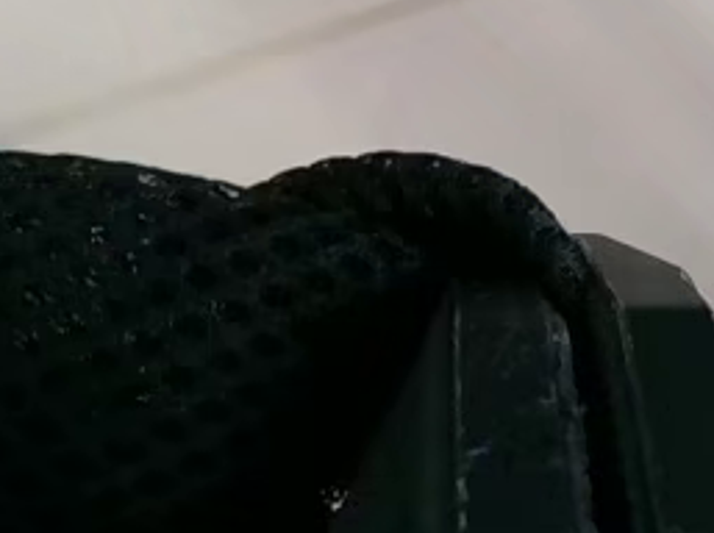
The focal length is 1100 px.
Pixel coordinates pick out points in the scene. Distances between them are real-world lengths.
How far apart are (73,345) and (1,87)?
5.56 inches

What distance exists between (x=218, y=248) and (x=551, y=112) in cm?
21.3

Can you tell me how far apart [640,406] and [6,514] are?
0.165 ft

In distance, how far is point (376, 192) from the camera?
0.281 feet

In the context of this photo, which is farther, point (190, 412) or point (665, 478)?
point (190, 412)

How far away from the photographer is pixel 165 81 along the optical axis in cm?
23.4

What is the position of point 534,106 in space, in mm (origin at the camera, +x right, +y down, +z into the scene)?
(47, -42, 285)

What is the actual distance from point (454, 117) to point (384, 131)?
2.3 centimetres

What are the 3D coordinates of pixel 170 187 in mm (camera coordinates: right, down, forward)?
(-15, -7, 92)

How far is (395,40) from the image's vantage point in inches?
10.82

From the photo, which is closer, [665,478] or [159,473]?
[665,478]

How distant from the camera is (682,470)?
0.204ft

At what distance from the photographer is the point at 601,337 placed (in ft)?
0.234

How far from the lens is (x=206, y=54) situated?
0.243 m

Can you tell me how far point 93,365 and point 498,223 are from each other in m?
0.033

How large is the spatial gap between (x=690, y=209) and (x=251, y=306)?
0.229 m

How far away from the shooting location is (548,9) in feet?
1.022

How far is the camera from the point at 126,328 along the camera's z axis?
8.7 centimetres

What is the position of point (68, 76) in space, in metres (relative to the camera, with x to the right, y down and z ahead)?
(-0.058, -0.038, 0.223)

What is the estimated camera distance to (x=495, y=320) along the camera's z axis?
72 mm
